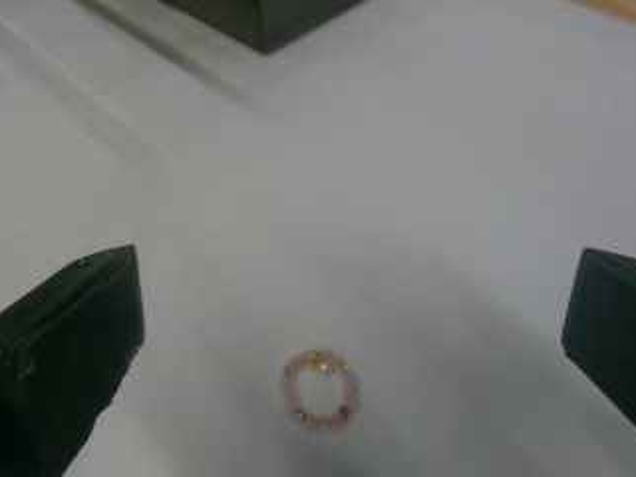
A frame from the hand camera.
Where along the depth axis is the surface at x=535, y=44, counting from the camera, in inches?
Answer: Its depth is about 10.8 inches.
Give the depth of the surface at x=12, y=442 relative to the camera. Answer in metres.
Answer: The camera is 0.057 metres from the surface at x=12, y=442.
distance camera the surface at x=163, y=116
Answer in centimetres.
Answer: Maybe 23.9 centimetres.
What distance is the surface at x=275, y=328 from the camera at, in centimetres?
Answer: 16.3 centimetres or so.
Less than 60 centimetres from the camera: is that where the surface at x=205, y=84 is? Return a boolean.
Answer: True
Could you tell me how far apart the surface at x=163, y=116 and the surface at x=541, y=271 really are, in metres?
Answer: Roughly 0.205 metres in a straight line.
